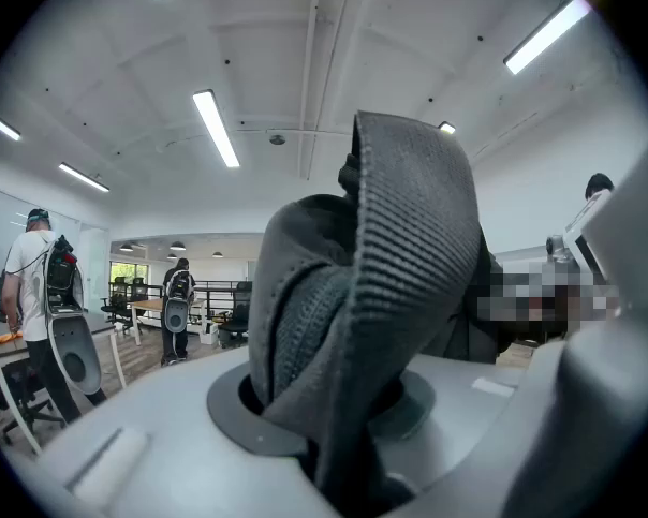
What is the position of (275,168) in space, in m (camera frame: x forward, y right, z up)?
(3.274, -1.086, 2.026)

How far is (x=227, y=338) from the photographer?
2.605 m

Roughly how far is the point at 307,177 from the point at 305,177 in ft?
0.184

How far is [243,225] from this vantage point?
311.8 centimetres

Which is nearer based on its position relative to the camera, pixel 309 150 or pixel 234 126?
pixel 234 126

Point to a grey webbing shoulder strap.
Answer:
(409, 256)

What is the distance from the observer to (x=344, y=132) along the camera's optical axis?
231.3 centimetres

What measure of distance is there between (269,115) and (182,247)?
4.788m

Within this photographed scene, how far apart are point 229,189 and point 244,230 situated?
3.486 ft

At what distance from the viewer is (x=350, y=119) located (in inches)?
80.69

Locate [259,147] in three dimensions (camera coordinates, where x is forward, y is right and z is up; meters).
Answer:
(2.607, -1.227, 2.136)

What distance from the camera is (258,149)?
8.740 feet

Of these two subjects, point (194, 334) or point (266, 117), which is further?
point (194, 334)

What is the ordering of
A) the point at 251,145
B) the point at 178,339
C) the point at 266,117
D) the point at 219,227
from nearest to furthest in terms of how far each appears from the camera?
1. the point at 178,339
2. the point at 266,117
3. the point at 251,145
4. the point at 219,227

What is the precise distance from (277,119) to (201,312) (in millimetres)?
3824

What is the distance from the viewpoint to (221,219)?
9.969 ft

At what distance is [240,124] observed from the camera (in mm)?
2051

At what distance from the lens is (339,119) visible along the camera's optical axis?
2048 mm
